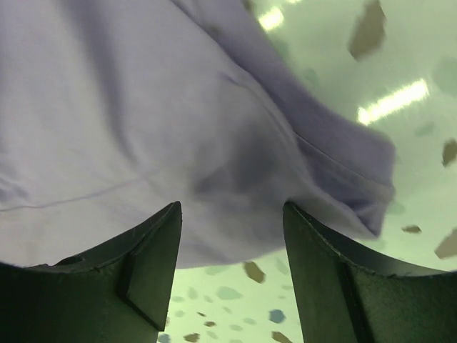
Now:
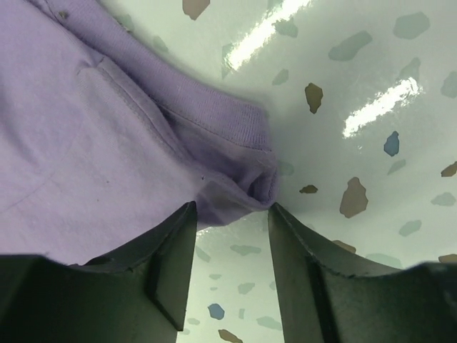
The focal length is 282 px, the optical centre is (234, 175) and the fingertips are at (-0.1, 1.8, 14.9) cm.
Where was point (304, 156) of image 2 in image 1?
[419, 201]
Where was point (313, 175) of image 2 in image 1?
[421, 218]
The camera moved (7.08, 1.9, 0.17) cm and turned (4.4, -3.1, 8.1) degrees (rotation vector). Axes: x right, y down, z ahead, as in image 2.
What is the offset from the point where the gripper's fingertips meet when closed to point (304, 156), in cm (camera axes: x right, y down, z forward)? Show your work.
Match in image 1: (419, 201)
Lens distortion: small
Without the rotation = (419, 201) rotated by (-4.4, 3.1, -8.1) degrees = (446, 196)
Shift in x = 446 - 304 = 142 px
Pixels from centre = 446 - 234 = 212 px
Depth = (focal length * move right - pixels from centre * move ahead) / shift = (282 * 7.08 - 212 * 0.17) / 142 = (1996.56 - 36.04) / 142 = 1960.52 / 142 = 13.8 cm
Right of the camera = (x - centre x) * depth / focal length = (304 - 234) * 13.8 / 282 = 3.4 cm
Down from the camera = (y - centre y) * depth / focal length = (156 - 175) * 13.8 / 282 = -0.9 cm
Offset = (right, down, depth) - fingertips = (3.4, -0.9, 13.8) - (-0.1, 1.8, 14.9) = (3.5, -2.7, -1.1) cm
Is that point where the fingertips would close? no
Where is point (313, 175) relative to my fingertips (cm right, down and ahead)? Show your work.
Match in image 1: (421, 218)
Lens distortion: small
Without the rotation = (421, 218) rotated by (-4.4, 3.1, -8.1) degrees = (452, 213)
Shift in x = 452 - 313 = 139 px
Pixels from centre = 452 - 234 = 218 px
Depth = (focal length * move right - pixels from centre * move ahead) / shift = (282 * 7.08 - 218 * 0.17) / 139 = (1996.56 - 37.06) / 139 = 1959.5 / 139 = 14.1 cm
Right of the camera = (x - centre x) * depth / focal length = (313 - 234) * 14.1 / 282 = 3.9 cm
Down from the camera = (y - centre y) * depth / focal length = (175 - 175) * 14.1 / 282 = 0.0 cm
Offset = (right, down, depth) - fingertips = (3.9, 0.0, 14.1) - (-0.1, 1.8, 14.9) = (4.0, -1.8, -0.8) cm
Is that point where the fingertips would close? no
